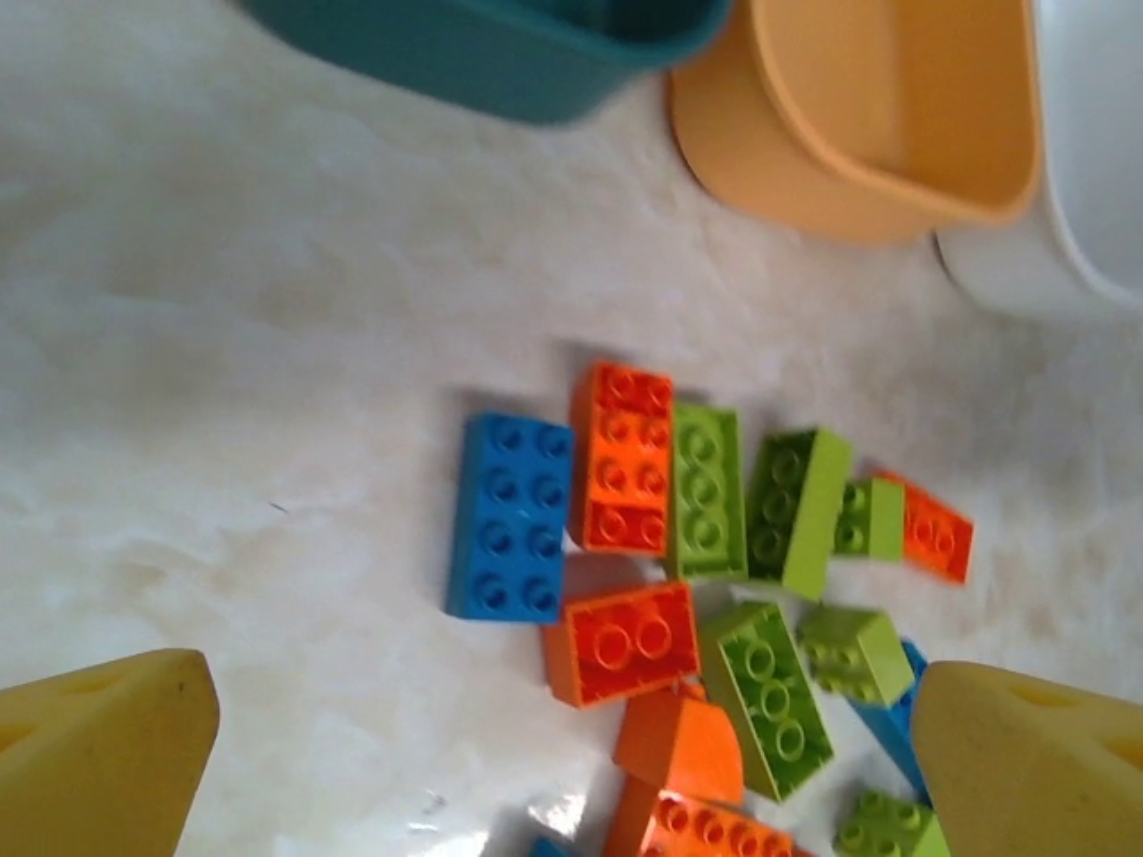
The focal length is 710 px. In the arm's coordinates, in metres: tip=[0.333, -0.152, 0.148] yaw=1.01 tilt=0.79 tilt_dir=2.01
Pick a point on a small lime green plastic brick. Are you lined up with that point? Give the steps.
Small lime green plastic brick: at (752, 668)
Going straight down, the gripper lands at: (349, 619)
Offset right in the picture ≈ 0.141 m
Offset up in the picture ≈ -0.020 m
Picture right, in the arm's axes = (cos(yaw), sin(yaw)) = (cos(1.01), sin(1.01)) = (0.532, 0.847)
Picture up, in the arm's axes = (-sin(yaw), cos(yaw)) = (-0.847, 0.532)
Move = offset right × picture right + offset up × picture up = 0.141 × (0.532, 0.847) + (-0.020) × (-0.847, 0.532) = (0.092, 0.109) m
Goal = tip + move = (0.333, -0.152) + (0.092, 0.109) = (0.425, -0.043) m
Length of the move = √(0.092² + 0.109²) = 0.143 m
Lined up (within 0.02 m)? 0.143 ≥ 0.02, so no
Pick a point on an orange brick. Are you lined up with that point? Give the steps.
Orange brick: at (620, 406)
Going straight down, the gripper lands at: (349, 619)
Offset right in the picture ≈ 0.082 m
Offset up in the picture ≈ 0.070 m
Picture right, in the arm's axes = (cos(yaw), sin(yaw)) = (cos(1.01), sin(1.01)) = (0.532, 0.847)
Picture up, in the arm's axes = (-sin(yaw), cos(yaw)) = (-0.847, 0.532)
Move = offset right × picture right + offset up × picture up = 0.082 × (0.532, 0.847) + 0.070 × (-0.847, 0.532) = (-0.016, 0.107) m
Goal = tip + move = (0.333, -0.152) + (-0.016, 0.107) = (0.317, -0.045) m
Length of the move = √((-0.016)² + 0.107²) = 0.108 m
Lined up (within 0.02 m)? 0.108 ≥ 0.02, so no
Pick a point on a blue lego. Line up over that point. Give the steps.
Blue lego: at (506, 575)
Going straight down, the gripper lands at: (349, 619)
Offset right in the picture ≈ 0.041 m
Offset up in the picture ≈ 0.013 m
Picture right, in the arm's axes = (cos(yaw), sin(yaw)) = (cos(1.01), sin(1.01)) = (0.532, 0.847)
Picture up, in the arm's axes = (-sin(yaw), cos(yaw)) = (-0.847, 0.532)
Move = offset right × picture right + offset up × picture up = 0.041 × (0.532, 0.847) + 0.013 × (-0.847, 0.532) = (0.011, 0.042) m
Goal = tip + move = (0.333, -0.152) + (0.011, 0.042) = (0.344, -0.110) m
Length of the move = √(0.011² + 0.042²) = 0.043 m
Already lined up (within 0.02 m)? 0.043 ≥ 0.02, so no
